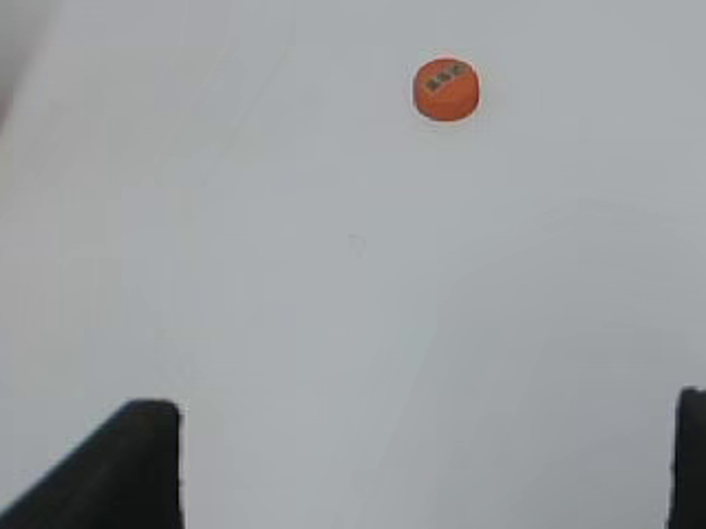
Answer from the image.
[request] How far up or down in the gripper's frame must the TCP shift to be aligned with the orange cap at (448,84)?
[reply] Down by 52 millimeters.
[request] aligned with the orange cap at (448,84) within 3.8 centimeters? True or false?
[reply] False.
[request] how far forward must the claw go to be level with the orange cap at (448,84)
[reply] 348 millimeters.
